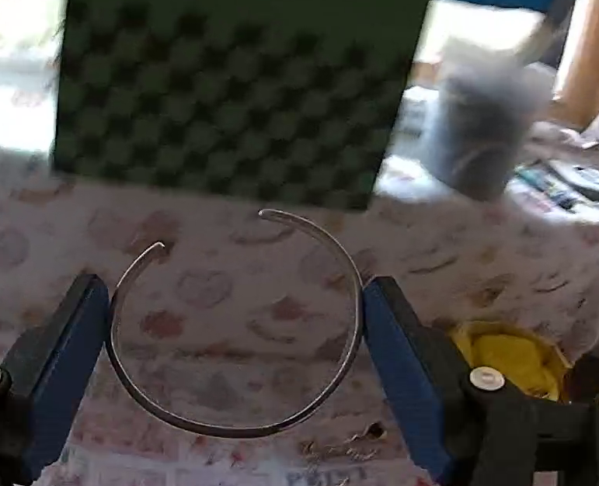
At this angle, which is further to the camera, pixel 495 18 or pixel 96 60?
pixel 495 18

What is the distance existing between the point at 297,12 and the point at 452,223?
0.188 m

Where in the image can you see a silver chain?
(346,449)

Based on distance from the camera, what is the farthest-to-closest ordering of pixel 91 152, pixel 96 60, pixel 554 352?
1. pixel 554 352
2. pixel 91 152
3. pixel 96 60

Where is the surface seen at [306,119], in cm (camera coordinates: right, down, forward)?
(0.4, -6.0, 22.6)

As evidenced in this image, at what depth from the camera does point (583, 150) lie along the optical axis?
46.2 centimetres

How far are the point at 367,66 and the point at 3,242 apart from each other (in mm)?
231

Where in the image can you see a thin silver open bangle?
(233, 425)

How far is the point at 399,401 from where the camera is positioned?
0.096 m

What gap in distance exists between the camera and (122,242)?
10.55 inches

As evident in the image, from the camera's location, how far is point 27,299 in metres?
0.276

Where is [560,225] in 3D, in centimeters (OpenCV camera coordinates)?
(21.0, -0.5, 34.3)

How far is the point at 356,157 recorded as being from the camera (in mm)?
247

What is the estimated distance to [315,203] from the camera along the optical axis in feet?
0.847

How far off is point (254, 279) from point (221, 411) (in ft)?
0.288

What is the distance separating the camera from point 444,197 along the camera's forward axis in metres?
0.307

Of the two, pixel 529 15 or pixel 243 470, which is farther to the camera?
pixel 529 15

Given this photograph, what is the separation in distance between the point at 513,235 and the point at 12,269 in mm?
348

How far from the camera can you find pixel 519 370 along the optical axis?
35.0 centimetres
